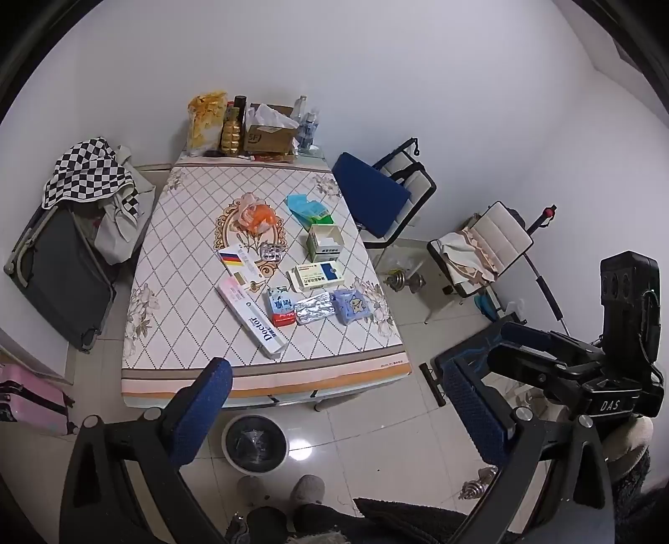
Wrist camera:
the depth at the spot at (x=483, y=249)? Approx. 63.5in.
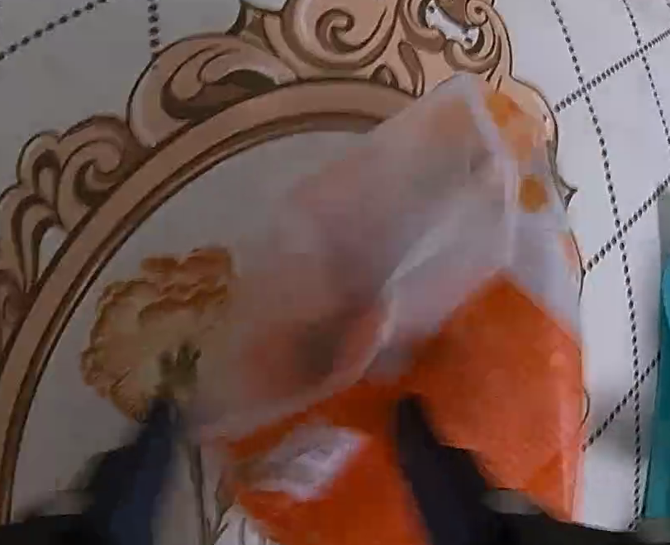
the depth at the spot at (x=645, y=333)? Approx. 9.3in.
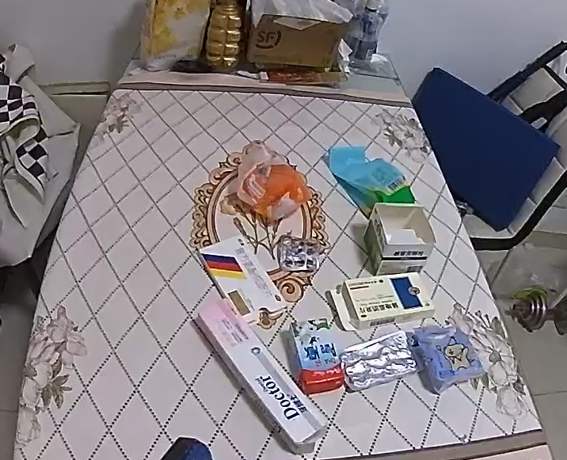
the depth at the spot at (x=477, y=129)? Approx. 50.3in.
